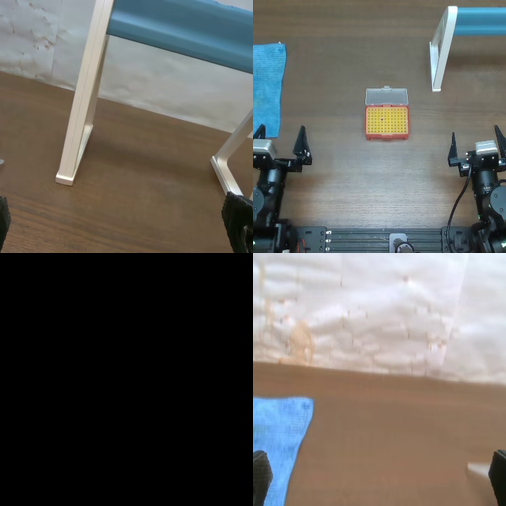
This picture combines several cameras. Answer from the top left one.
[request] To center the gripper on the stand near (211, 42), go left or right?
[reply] It's right for the stand near (211, 42).
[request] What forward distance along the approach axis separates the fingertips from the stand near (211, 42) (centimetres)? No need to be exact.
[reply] I'd say 23 centimetres.
